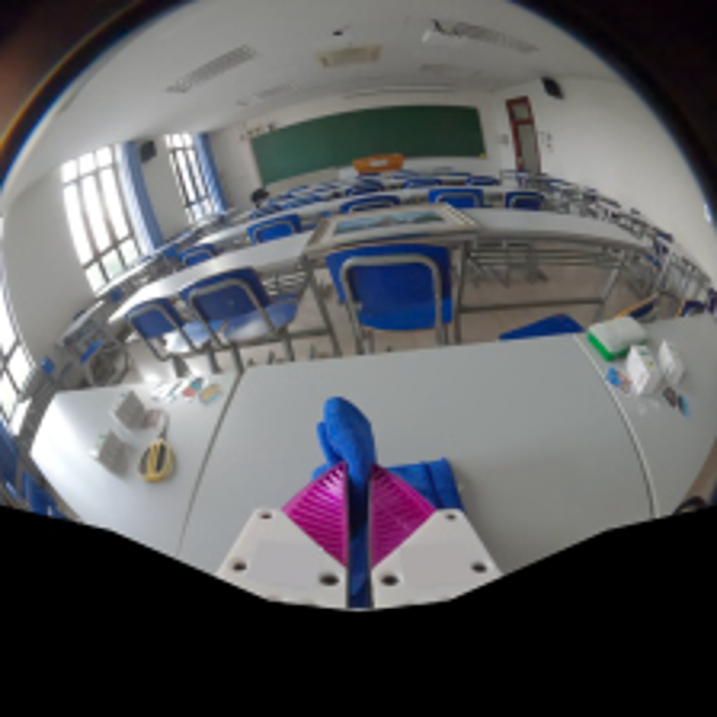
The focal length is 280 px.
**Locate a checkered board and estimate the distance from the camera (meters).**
not in the image

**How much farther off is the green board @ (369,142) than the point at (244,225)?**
3.06 meters

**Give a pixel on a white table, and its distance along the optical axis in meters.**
(481,401), 0.34 meters

